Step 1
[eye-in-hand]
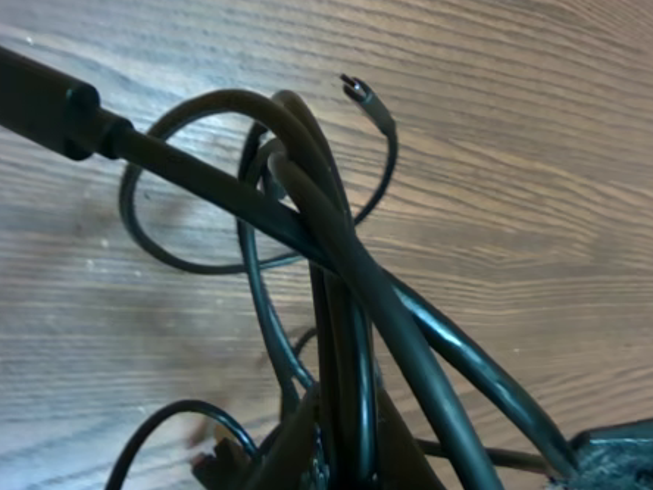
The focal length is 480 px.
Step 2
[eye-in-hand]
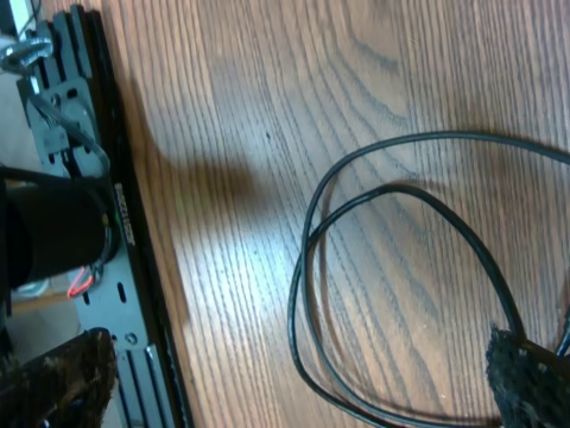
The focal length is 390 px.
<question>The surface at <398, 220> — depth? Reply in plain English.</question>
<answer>It's 21.9 cm away.</answer>
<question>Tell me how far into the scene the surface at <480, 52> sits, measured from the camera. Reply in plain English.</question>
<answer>I'd estimate 18.8 cm.</answer>
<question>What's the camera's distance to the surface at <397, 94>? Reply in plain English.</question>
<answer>20.9 cm or so.</answer>
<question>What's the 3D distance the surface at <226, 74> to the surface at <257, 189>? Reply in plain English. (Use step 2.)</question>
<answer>It's about 7.8 cm.</answer>
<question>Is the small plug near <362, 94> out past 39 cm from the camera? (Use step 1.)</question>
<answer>no</answer>
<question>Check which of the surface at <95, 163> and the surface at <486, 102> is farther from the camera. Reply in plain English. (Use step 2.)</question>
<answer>The surface at <95, 163> lies farther out.</answer>
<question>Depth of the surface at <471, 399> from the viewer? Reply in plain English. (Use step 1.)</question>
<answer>I'd say 33.1 cm.</answer>
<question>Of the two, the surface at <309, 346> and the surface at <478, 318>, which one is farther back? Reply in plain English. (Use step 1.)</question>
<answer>The surface at <478, 318> is further away.</answer>
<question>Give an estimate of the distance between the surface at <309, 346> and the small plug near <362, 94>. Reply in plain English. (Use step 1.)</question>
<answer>Roughly 14.4 cm.</answer>
